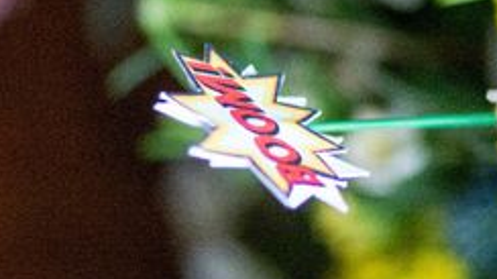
The comic starburst sticker located at column 259, row 131 to the point at column 420, row 233, how far? A rough figure will do. Tell me briefly.
Answer: Looks like 14cm.
How far back from the lens is the thin green wire located at column 408, row 123? A rough figure will do. Tell me briefly.
Answer: Looks like 34cm.
depth from camera for the comic starburst sticker
A rough figure will do. Answer in a sentence.
Answer: The comic starburst sticker sits about 33cm away.
Is the point at column 280, row 255 in excess of 30cm from the lens?
Answer: yes
